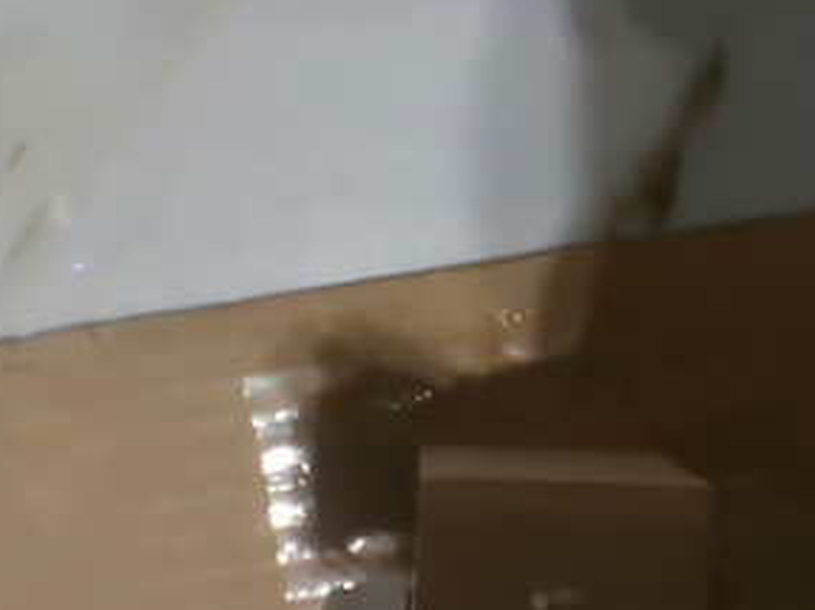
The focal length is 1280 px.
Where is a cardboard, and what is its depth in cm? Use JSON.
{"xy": [563, 534], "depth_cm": 21.7}
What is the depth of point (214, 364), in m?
0.269
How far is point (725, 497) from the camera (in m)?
0.267
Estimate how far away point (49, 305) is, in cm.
27.1
